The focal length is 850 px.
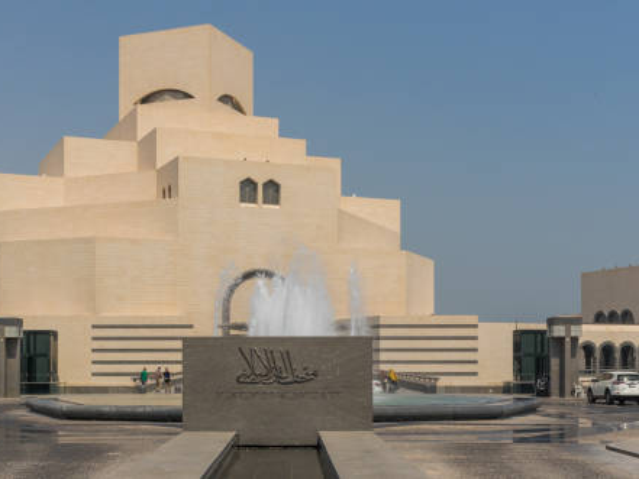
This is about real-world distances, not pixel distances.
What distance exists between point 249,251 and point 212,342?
30306 millimetres

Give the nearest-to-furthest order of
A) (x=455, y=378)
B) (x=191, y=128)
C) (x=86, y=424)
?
(x=86, y=424) → (x=455, y=378) → (x=191, y=128)

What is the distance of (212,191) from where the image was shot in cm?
4931

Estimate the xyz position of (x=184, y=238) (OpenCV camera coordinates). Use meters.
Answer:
(-7.74, -0.08, 48.43)

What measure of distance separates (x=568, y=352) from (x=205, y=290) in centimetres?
2095

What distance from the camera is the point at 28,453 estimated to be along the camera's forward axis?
18.1 m

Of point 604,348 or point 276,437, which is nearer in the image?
point 276,437

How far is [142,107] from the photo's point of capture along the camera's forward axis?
180 feet

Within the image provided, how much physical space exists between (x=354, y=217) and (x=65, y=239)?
18.1m

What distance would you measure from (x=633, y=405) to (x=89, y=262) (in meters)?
29.0

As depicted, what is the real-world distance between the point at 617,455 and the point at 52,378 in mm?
30884

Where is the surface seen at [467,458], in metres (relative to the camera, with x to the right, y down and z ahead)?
(3.02, 4.47, 17.41)

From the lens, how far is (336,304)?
1983 inches

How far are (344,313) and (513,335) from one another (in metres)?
11.9

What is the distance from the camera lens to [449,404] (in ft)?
84.9

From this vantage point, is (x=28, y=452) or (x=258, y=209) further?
(x=258, y=209)

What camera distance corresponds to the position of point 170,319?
46006 mm

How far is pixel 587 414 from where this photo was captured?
28.7 m

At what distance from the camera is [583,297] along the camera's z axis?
7777 cm

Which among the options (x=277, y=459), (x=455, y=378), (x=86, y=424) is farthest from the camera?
(x=455, y=378)

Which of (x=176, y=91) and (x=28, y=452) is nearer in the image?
(x=28, y=452)

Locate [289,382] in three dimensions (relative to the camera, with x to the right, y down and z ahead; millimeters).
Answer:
(-693, 3259, 19223)

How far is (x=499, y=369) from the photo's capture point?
46.0 m
